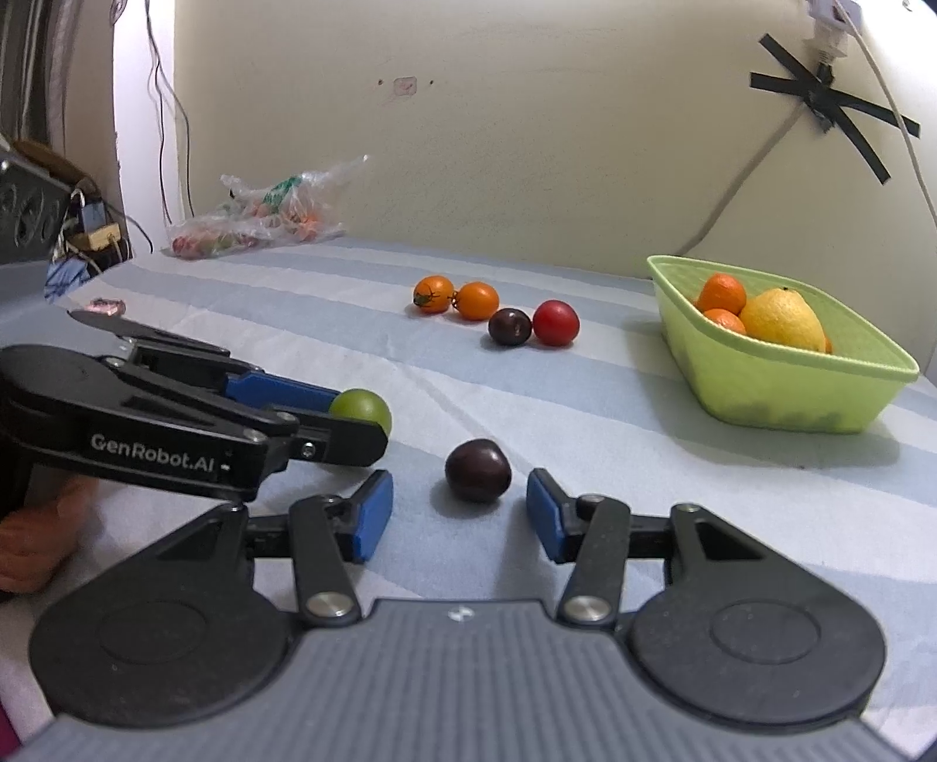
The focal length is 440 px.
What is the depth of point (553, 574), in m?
0.133
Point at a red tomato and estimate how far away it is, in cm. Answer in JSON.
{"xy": [554, 321], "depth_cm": 26.7}
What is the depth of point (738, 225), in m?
0.382
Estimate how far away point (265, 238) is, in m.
0.542
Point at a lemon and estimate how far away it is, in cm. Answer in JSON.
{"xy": [779, 316], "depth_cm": 19.9}
